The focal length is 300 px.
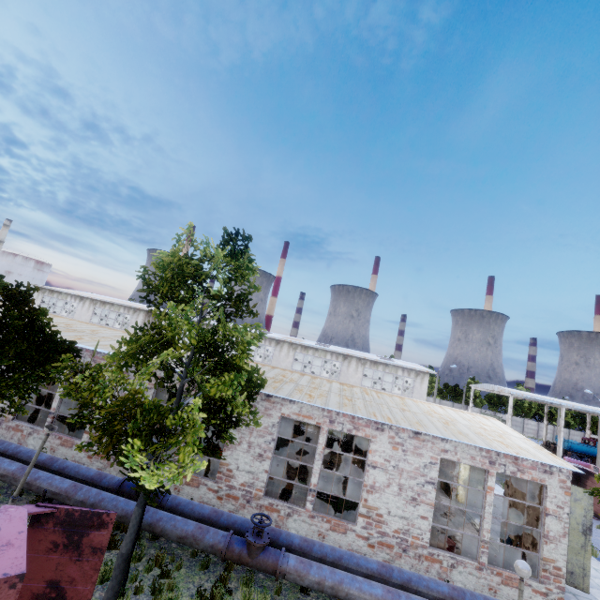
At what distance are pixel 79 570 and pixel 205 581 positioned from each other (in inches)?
178

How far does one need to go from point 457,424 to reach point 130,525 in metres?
13.0

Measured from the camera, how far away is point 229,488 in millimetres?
11984

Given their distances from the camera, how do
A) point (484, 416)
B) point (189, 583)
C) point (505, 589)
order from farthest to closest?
point (484, 416), point (505, 589), point (189, 583)

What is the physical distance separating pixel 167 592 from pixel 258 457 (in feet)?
15.5

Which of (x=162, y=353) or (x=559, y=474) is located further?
(x=559, y=474)

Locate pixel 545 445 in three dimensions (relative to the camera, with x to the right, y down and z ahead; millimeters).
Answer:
(41830, 24874, 51188)

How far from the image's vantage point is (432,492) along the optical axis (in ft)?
36.5

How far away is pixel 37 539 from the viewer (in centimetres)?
553

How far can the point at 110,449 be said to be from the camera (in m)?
7.39

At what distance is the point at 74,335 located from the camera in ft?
52.1

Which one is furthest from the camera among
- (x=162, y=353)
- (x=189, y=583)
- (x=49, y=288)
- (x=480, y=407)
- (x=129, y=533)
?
(x=480, y=407)

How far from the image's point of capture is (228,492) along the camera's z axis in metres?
12.0

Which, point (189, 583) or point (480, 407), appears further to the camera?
point (480, 407)

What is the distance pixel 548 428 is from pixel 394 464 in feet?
258

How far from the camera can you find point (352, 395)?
1518 cm

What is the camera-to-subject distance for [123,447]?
244 inches

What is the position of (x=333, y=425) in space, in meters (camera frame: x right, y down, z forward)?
(1.33, 5.01, 12.01)

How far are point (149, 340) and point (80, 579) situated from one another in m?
4.54

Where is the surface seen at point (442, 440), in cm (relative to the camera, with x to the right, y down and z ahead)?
(542, 535, 1145)

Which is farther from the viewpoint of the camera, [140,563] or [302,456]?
[302,456]

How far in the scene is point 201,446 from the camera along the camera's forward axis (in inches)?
297

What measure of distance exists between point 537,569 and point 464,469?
8.91 metres
